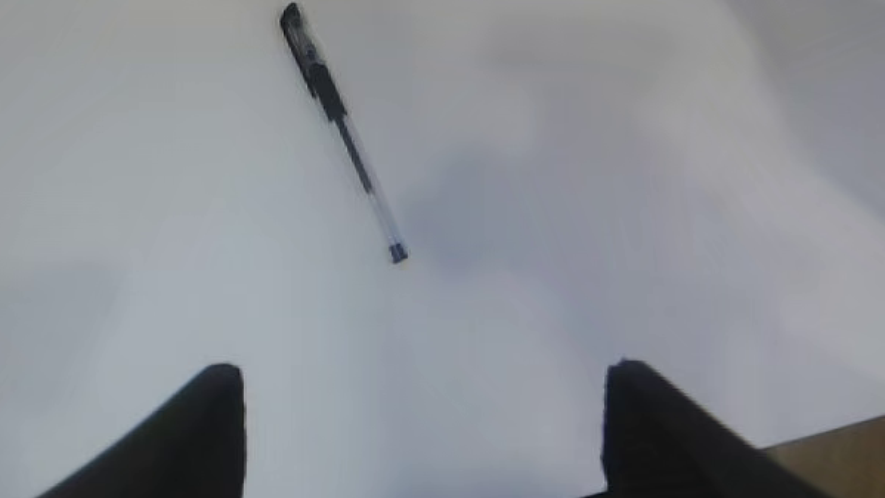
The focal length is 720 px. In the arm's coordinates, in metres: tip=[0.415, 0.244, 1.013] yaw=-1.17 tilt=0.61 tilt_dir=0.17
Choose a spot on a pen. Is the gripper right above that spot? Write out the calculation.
Pen: at (312, 65)
Going straight down, the gripper lands at: (338, 398)
Gap right in the image ≈ -0.020 m
Gap up in the image ≈ 0.171 m
Image right, in the arm's axes = (cos(yaw), sin(yaw)) = (cos(-1.17), sin(-1.17)) = (0.390, -0.921)
Image up, in the arm's axes = (-sin(yaw), cos(yaw)) = (0.921, 0.390)
Move = gap right * image right + gap up * image up = -0.020 * (0.390, -0.921) + 0.171 * (0.921, 0.390) = (0.150, 0.085) m
Target = tip + move = (0.415, 0.244) + (0.150, 0.085) = (0.565, 0.329) m
Length of the move = sqrt(0.150^2 + 0.085^2) = 0.172 m
Lined up (within 0.02 m)? 0.172 >= 0.02, so no
